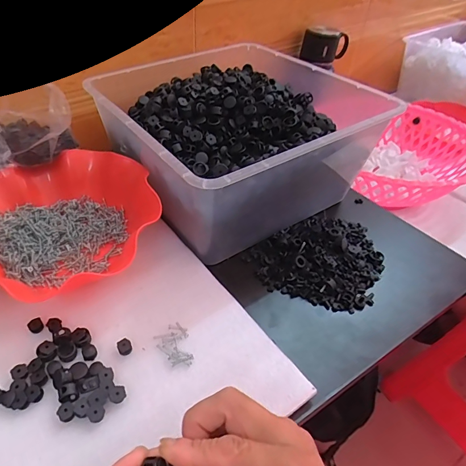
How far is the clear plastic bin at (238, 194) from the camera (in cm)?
49.9
